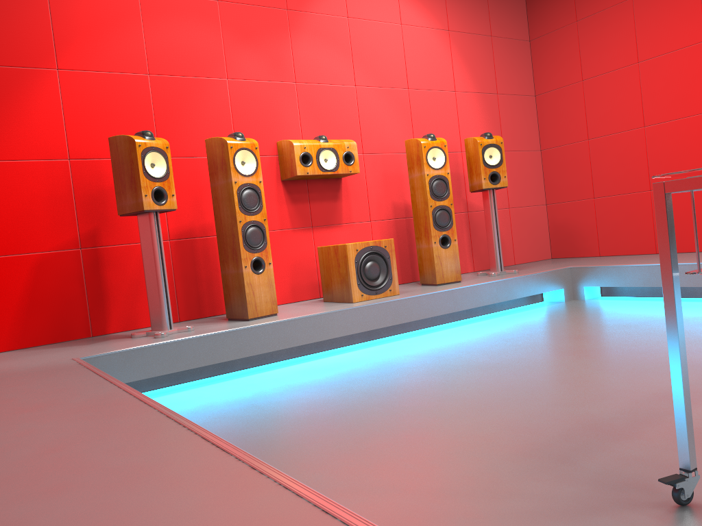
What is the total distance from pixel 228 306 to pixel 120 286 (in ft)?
2.11

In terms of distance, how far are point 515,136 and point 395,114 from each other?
1.34 m

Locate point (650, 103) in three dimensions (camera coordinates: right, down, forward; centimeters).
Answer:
(231, -123, 469)

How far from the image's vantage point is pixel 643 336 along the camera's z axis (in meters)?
2.97

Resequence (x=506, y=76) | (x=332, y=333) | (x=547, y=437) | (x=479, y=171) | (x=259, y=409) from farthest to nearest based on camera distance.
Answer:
(x=506, y=76)
(x=479, y=171)
(x=332, y=333)
(x=259, y=409)
(x=547, y=437)

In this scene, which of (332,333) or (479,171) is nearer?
(332,333)

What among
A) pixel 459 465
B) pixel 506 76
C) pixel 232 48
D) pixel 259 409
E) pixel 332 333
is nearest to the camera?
pixel 459 465

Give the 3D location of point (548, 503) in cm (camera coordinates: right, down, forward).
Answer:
(44, 53, 135)

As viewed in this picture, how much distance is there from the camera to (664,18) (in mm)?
4523

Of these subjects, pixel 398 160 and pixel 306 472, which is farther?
pixel 398 160

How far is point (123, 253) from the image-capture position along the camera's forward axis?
3525 millimetres

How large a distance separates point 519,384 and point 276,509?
1655mm

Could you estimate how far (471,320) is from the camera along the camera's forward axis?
4.11 metres

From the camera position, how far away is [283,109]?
4127mm

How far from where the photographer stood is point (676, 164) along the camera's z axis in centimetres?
457

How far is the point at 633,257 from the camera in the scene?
468 cm

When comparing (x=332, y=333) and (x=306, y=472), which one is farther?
(x=332, y=333)

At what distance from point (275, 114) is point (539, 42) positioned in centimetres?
277

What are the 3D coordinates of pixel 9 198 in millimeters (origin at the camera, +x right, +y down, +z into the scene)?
(-1804, -339, 3216)

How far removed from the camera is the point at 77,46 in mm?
3423

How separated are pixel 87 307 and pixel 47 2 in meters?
1.70

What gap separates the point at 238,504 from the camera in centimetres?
92

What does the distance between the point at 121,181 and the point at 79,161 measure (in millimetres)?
480
